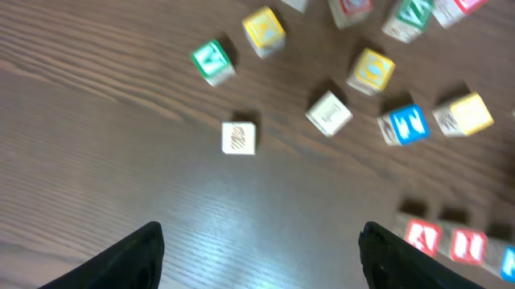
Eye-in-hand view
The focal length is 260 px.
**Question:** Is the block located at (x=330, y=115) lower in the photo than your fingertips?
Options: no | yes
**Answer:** no

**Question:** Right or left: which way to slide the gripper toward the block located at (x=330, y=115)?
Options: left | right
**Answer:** right

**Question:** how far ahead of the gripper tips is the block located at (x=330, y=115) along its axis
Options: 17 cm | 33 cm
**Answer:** 17 cm

